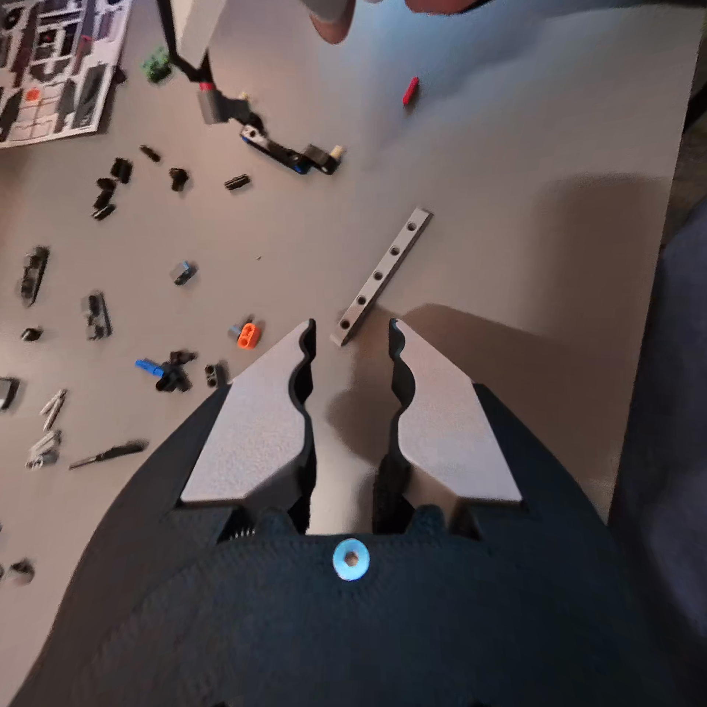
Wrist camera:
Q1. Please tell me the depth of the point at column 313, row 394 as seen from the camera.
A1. 0.171 m

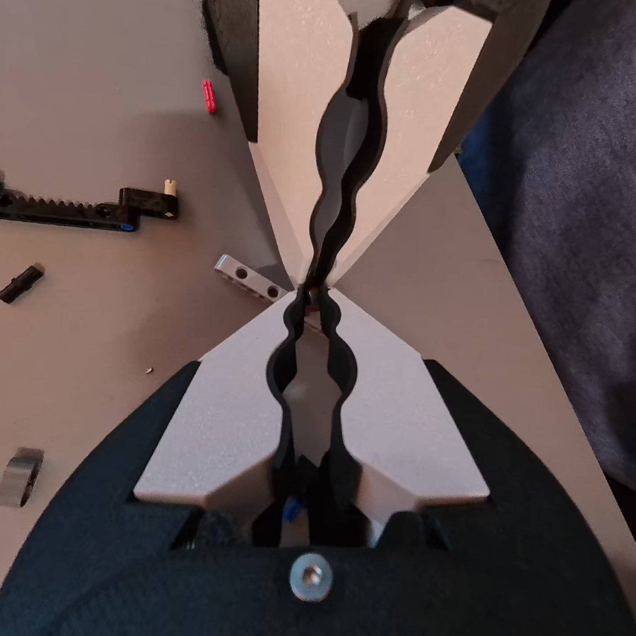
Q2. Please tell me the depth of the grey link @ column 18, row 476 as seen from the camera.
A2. 0.116 m

